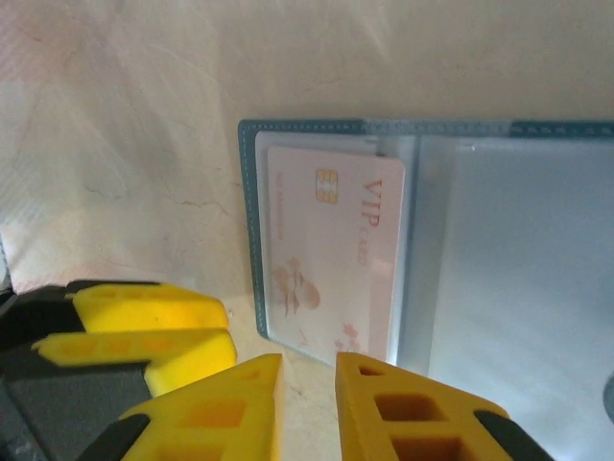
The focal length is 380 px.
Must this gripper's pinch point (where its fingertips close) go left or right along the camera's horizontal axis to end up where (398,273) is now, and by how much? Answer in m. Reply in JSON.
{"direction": "right", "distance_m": 0.033}

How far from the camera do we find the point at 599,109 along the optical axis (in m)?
0.092

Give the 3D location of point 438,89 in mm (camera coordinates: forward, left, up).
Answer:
(112, -41, 42)

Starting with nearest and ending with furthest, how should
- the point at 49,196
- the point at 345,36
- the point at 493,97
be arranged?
the point at 493,97, the point at 345,36, the point at 49,196

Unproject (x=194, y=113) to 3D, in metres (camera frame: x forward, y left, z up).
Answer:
(0.178, 0.051, 0.056)

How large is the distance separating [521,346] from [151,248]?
0.663 ft

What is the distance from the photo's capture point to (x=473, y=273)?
0.121 meters

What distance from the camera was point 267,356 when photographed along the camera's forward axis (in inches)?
3.44

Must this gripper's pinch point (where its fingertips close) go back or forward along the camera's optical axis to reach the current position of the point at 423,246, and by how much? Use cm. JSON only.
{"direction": "forward", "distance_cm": 3.5}

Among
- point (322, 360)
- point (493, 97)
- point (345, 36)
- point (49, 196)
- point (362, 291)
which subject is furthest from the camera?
point (49, 196)

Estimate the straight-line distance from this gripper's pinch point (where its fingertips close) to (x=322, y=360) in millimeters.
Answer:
81

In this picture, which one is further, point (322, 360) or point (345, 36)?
point (322, 360)

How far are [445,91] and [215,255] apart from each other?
0.135 m

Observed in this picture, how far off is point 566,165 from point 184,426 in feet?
0.356

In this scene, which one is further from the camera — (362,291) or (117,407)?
(362,291)

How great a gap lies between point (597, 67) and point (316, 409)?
16.9cm

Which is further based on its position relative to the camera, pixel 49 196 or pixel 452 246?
pixel 49 196

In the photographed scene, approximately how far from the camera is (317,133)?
0.141 metres

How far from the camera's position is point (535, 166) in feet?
0.337

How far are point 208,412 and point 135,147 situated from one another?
0.182 metres

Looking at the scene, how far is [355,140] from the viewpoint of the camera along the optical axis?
133 millimetres

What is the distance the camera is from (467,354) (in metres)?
0.129

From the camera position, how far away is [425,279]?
5.16 inches

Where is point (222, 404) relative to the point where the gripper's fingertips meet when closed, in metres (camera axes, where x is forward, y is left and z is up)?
(-0.021, 0.017, 0.002)

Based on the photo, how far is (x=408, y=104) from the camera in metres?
0.119

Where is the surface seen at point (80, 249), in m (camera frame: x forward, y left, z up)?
(0.299, 0.178, -0.014)

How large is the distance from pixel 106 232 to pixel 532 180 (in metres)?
0.258
